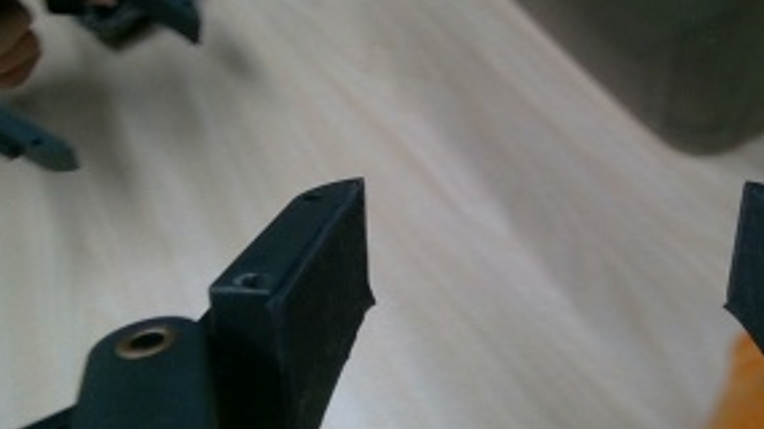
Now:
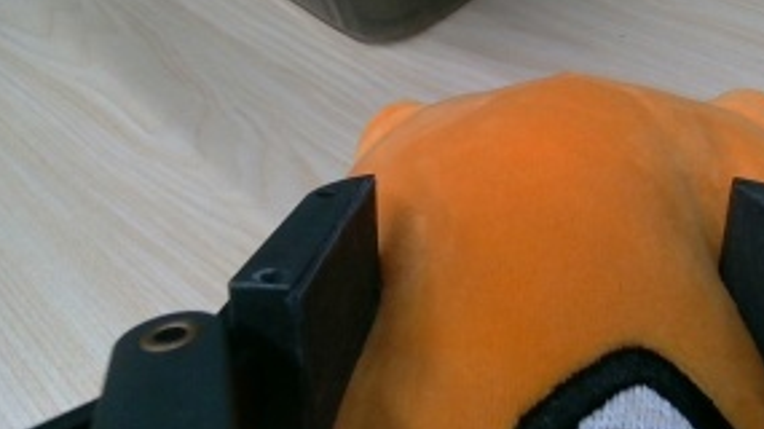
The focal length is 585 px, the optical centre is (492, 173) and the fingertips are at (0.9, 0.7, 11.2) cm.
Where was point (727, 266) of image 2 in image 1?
out of view
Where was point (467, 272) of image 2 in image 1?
out of view
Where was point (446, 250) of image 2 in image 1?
out of view
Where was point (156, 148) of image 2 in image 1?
[475, 220]
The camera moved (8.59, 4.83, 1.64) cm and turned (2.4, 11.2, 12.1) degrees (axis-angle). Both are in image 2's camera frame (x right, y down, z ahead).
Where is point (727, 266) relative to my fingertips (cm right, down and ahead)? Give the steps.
In image 1: out of view, so can't triangulate
Depth by eye ≈ 9.6 cm
Right of the camera = (x − centre x) × depth ÷ focal length = (727 − 492) × 9.6 ÷ 585 = 3.9 cm
Down from the camera = (y − centre y) × depth ÷ focal length = (266 − 173) × 9.6 ÷ 585 = 1.5 cm
From the fingertips = (right, down, depth) − fingertips = (3.9, 1.5, 9.6) − (0.9, 0.7, 11.2) = (3.0, 0.8, -1.6) cm
If I closed now, would that point be between the fingertips? maybe
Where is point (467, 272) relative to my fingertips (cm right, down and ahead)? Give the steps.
In image 1: out of view, so can't triangulate
Depth by eye ≈ 9.6 cm
Right of the camera = (x − centre x) × depth ÷ focal length = (467 − 492) × 9.6 ÷ 585 = -0.4 cm
Down from the camera = (y − centre y) × depth ÷ focal length = (272 − 173) × 9.6 ÷ 585 = 1.6 cm
From the fingertips = (right, down, depth) − fingertips = (-0.4, 1.6, 9.6) − (0.9, 0.7, 11.2) = (-1.3, 0.9, -1.6) cm
If I closed now, would that point be between the fingertips? yes
